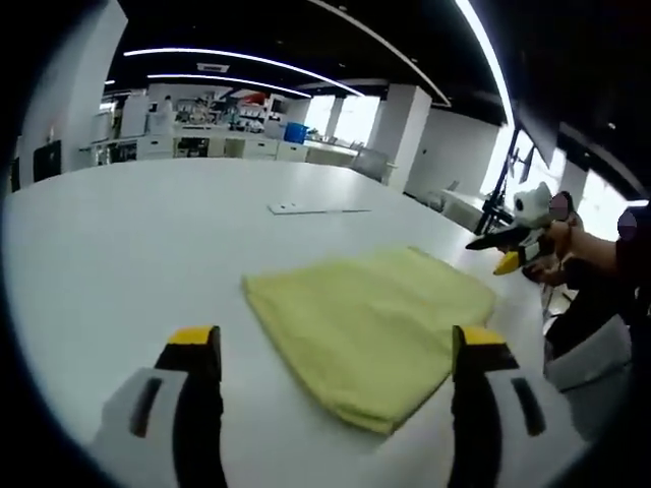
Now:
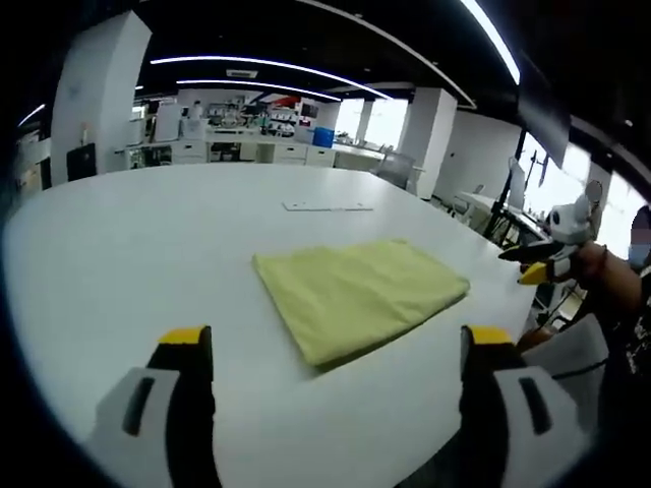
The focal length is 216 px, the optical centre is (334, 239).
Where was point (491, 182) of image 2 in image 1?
[467, 179]
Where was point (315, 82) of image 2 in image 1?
[288, 78]
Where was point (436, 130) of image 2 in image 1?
[410, 127]
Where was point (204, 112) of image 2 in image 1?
[174, 108]
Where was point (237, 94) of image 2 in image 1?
[207, 89]
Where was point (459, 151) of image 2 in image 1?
[431, 148]
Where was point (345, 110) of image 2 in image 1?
[315, 107]
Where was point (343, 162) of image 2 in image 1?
[314, 158]
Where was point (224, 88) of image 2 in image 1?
[194, 84]
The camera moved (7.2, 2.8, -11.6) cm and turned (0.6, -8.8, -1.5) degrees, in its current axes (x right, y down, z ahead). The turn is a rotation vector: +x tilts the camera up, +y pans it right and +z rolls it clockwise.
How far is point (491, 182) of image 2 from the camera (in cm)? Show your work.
In image 1: (467, 179)
Lens distortion: too large to triangulate
Depth by eye ≈ 378.0 cm
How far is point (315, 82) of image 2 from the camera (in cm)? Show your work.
In image 1: (288, 78)
Lens distortion: too large to triangulate
Depth by eye ≈ 543.9 cm
